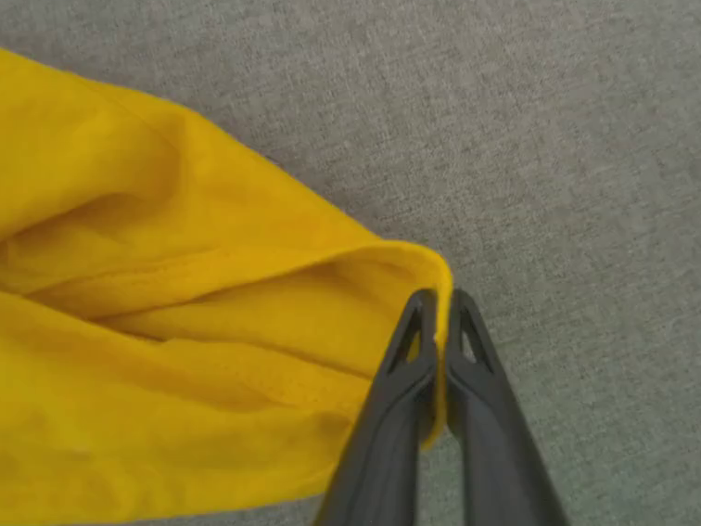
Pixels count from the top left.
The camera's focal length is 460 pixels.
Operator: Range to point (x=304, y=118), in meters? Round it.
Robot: 0.16 m
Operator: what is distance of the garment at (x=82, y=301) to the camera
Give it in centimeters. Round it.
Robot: 15 cm
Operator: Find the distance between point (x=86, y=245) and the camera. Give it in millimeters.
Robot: 149 mm
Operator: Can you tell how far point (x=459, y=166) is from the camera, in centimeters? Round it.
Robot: 15 cm
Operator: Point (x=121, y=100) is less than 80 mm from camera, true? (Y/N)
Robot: N
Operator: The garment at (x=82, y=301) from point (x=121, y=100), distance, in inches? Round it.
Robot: 2 in
